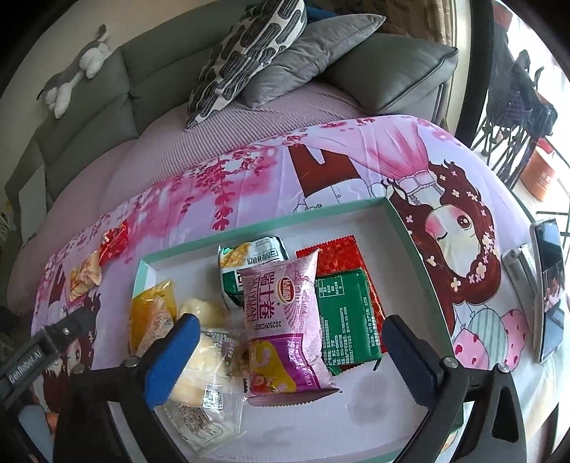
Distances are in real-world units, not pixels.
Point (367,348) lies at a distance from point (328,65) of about 23.6 inches.
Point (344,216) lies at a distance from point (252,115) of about 13.4 inches.
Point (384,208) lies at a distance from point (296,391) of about 7.4 inches.
